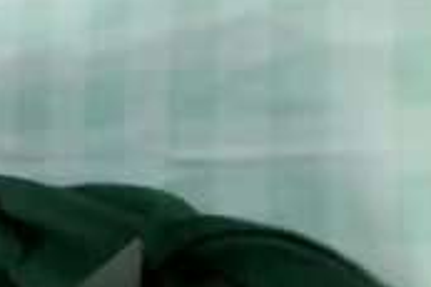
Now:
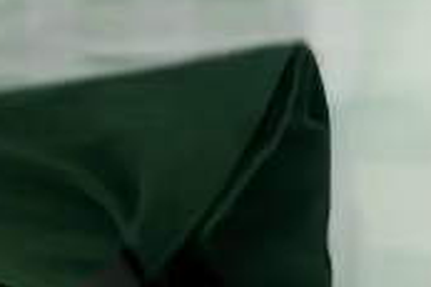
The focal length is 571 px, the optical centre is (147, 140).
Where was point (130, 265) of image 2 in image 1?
on the gripper
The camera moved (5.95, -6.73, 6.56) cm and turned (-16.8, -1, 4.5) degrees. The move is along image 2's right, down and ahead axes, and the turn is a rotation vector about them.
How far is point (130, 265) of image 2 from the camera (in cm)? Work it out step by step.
Same point in image 1: it moves with the camera, so can't triangulate
Estimated depth: about 16.5 cm
